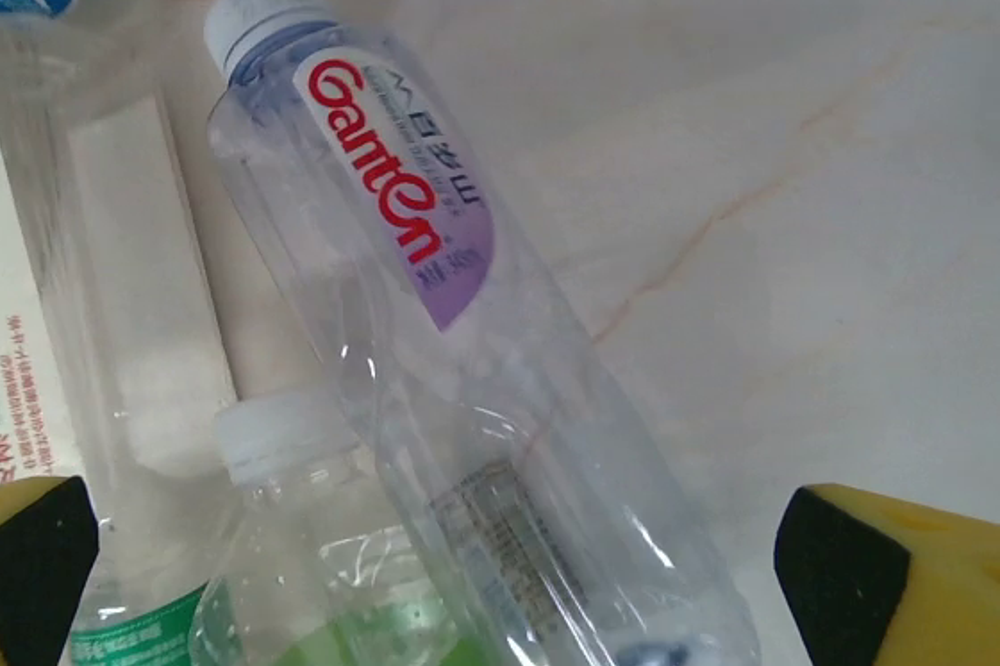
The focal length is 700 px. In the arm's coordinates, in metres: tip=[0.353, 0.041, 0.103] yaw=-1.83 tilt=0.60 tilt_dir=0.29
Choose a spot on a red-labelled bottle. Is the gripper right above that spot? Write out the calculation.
Red-labelled bottle: pixel (429, 334)
Going straight down, the gripper lands at: (553, 407)
Offset right in the picture ≈ -0.017 m
Offset up in the picture ≈ 0.021 m
Picture right, in the arm's axes = (cos(yaw), sin(yaw)) = (cos(-1.83), sin(-1.83)) = (-0.256, -0.967)
Picture up, in the arm's axes = (-sin(yaw), cos(yaw)) = (0.967, -0.256)
Move = offset right · picture right + offset up · picture up = -0.017 · (-0.256, -0.967) + 0.021 · (0.967, -0.256) = (0.025, 0.011) m
Goal = tip + move = (0.353, 0.041) + (0.025, 0.011) = (0.378, 0.052) m
Distance to move = √(0.025² + 0.011²) = 0.027 m
Lined up (within 0.02 m)? 0.027 ≥ 0.02, so no
